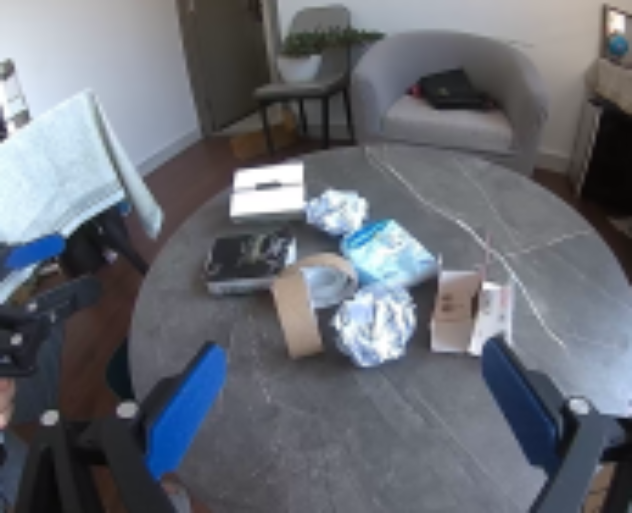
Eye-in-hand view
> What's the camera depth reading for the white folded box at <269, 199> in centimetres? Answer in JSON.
{"estimate_cm": 31.1}
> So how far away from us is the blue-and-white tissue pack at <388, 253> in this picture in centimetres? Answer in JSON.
{"estimate_cm": 25.6}
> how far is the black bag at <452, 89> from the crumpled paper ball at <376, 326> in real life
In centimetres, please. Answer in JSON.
{"estimate_cm": 127.3}
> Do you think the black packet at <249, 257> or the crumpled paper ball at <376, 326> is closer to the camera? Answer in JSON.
{"estimate": "crumpled paper ball"}
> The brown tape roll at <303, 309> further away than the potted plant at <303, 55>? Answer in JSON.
{"estimate": false}
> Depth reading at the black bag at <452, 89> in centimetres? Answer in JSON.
{"estimate_cm": 108.8}
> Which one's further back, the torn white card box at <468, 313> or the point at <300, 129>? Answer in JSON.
{"estimate": "point at <300, 129>"}
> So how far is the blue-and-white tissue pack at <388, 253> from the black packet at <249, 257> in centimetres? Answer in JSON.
{"estimate_cm": 11.5}
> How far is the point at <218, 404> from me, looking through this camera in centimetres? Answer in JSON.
{"estimate_cm": 18.9}
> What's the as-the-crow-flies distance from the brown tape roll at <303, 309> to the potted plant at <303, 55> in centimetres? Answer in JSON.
{"estimate_cm": 139.0}
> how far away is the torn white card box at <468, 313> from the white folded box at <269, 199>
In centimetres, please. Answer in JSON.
{"estimate_cm": 21.2}
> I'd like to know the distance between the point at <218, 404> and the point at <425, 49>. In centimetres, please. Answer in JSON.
{"estimate_cm": 154.3}
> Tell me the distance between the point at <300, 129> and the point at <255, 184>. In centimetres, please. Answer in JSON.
{"estimate_cm": 173.1}
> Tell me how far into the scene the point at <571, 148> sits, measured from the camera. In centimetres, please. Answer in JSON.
{"estimate_cm": 120.7}
